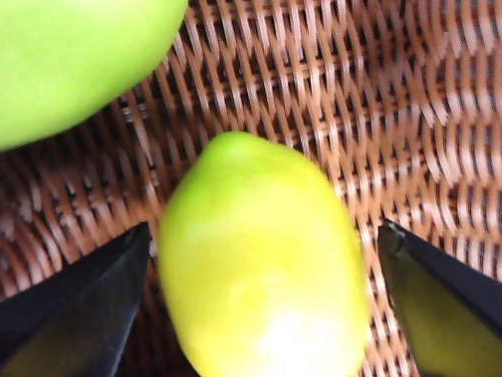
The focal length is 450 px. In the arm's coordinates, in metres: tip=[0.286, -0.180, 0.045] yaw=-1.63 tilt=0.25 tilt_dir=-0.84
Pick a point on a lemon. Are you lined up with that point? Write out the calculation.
Lemon: pixel (264, 273)
Going straight down, the gripper lands at: (265, 235)
Gap right in the picture ≈ -0.004 m
Gap up in the picture ≈ 0.000 m
Picture right, in the arm's axes = (cos(yaw), sin(yaw)) = (cos(-1.63), sin(-1.63)) = (-0.059, -0.998)
Picture up, in the arm's axes = (-sin(yaw), cos(yaw)) = (0.998, -0.059)
Move = gap right × picture right + gap up × picture up = -0.004 × (-0.059, -0.998) + 0.000 × (0.998, -0.059) = (0.000, 0.004) m
Goal = tip + move = (0.286, -0.180) + (0.000, 0.004) = (0.286, -0.176) m
Length of the move = √(0.000² + 0.004²) = 0.004 m
Lined up (within 0.02 m)? 0.004 < 0.02, so yes
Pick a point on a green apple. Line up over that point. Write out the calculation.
Green apple: pixel (50, 15)
Going straight down, the gripper lands at: (265, 235)
Gap right in the picture ≈ -0.043 m
Gap up in the picture ≈ 0.058 m
Picture right, in the arm's axes = (cos(yaw), sin(yaw)) = (cos(-1.63), sin(-1.63)) = (-0.059, -0.998)
Picture up, in the arm's axes = (-sin(yaw), cos(yaw)) = (0.998, -0.059)
Move = gap right × picture right + gap up × picture up = -0.043 × (-0.059, -0.998) + 0.058 × (0.998, -0.059) = (0.060, 0.039) m
Goal = tip + move = (0.286, -0.180) + (0.060, 0.039) = (0.346, -0.141) m
Length of the move = √(0.060² + 0.039²) = 0.072 m
Already lined up (within 0.02 m)? 0.072 ≥ 0.02, so no
